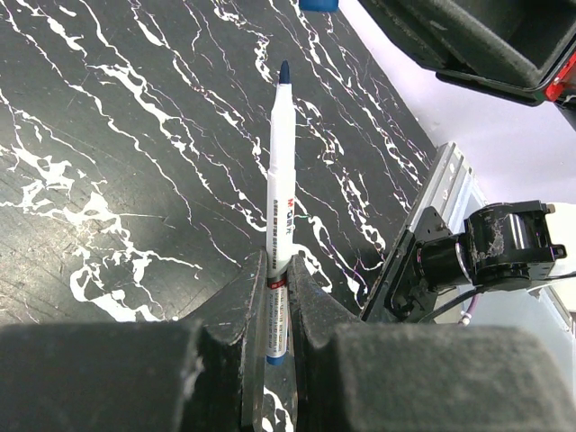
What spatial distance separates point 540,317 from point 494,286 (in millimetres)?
408

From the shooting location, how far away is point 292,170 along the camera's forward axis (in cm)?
12.4

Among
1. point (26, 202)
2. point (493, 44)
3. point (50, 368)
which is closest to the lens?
point (50, 368)

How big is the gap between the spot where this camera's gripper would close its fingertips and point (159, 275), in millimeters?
140

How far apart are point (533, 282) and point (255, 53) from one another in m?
0.389

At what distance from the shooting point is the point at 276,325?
15.3cm

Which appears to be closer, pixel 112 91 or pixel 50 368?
pixel 50 368

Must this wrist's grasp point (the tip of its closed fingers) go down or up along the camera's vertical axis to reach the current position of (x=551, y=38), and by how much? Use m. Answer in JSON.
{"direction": "up", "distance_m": 0.073}

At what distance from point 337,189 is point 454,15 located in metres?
0.315

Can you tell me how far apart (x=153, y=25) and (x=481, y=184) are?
60.5 centimetres

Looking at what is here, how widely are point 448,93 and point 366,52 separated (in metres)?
0.156

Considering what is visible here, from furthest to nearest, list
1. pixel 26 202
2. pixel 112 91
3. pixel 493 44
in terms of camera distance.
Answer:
pixel 112 91, pixel 26 202, pixel 493 44

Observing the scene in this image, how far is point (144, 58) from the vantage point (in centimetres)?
30.3

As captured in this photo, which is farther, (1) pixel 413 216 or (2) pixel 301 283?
(1) pixel 413 216

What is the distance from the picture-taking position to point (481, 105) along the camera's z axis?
57.5 cm

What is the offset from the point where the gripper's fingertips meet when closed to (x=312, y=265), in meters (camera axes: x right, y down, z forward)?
(0.032, 0.027, 0.201)

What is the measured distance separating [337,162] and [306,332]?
1.206ft

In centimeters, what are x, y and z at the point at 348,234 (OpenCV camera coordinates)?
(7.5, 1.8, 39.7)

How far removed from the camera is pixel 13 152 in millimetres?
223

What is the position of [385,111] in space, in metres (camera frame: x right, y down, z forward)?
(0.157, -0.162, 0.534)

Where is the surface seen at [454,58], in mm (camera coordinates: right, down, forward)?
(63, -58, 128)

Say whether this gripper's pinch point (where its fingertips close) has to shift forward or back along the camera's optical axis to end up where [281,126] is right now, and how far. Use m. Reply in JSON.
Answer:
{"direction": "back", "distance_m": 0.035}

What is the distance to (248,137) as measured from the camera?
35.0cm

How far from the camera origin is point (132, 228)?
255mm

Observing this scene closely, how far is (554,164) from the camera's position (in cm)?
57.7

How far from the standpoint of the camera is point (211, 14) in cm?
36.9

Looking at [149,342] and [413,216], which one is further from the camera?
[413,216]
